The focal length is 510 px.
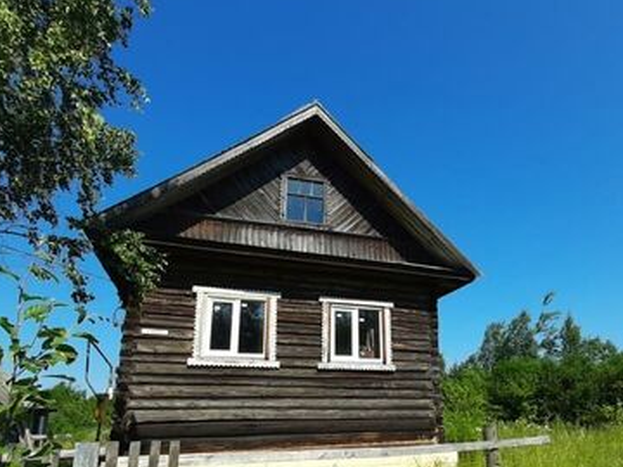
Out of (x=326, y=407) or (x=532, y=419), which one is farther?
(x=532, y=419)

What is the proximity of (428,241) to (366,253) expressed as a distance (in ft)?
5.58

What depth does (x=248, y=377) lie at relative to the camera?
996cm

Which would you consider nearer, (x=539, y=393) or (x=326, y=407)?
(x=326, y=407)

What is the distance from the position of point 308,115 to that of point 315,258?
133 inches

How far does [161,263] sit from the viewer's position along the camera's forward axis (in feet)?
30.6

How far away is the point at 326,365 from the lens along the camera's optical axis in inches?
412

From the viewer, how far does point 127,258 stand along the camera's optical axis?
869 centimetres

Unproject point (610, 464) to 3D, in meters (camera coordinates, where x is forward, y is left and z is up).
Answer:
(8.06, -5.19, -4.00)

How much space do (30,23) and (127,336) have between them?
517cm

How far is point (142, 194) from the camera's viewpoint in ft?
32.4

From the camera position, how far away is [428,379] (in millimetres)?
11172

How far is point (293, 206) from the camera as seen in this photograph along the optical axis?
11.7m

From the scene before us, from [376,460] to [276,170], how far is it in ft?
21.8

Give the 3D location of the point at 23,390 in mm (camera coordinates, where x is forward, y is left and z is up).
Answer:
(2174, 1176, -655)

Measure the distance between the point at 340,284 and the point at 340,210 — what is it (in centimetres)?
181

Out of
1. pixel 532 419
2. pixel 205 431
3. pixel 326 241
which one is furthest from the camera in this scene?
pixel 532 419

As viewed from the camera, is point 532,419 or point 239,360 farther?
point 532,419

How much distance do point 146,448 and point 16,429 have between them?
25.7ft

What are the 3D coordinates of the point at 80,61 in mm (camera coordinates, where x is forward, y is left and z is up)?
(8034, 3256, 2408)

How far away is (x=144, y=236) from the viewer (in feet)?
31.0

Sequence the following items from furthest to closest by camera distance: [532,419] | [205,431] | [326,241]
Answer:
[532,419]
[326,241]
[205,431]

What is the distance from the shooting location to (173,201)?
10529 mm
